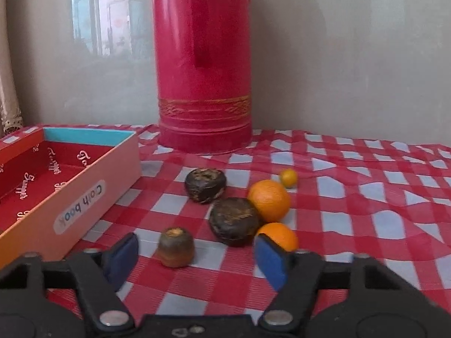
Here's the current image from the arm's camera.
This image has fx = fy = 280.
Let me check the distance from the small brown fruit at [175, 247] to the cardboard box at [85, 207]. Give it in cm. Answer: 9.6 cm
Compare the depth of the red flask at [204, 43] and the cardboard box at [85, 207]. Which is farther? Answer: the red flask
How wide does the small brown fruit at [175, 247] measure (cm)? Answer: 2.8 cm
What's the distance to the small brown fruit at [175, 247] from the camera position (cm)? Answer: 19.8 cm
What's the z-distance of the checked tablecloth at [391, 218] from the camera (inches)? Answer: 8.8 in
